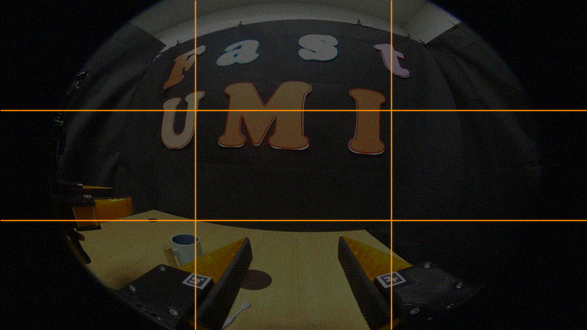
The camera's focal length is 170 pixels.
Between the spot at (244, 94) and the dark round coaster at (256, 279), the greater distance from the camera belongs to the spot at (244, 94).
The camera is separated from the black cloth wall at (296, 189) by 0.603 m.
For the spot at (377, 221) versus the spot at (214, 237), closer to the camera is the spot at (214, 237).
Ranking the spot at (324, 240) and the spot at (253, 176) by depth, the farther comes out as the spot at (253, 176).
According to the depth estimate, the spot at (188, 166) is 0.636 m from the camera.
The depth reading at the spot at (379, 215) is 0.582 m.
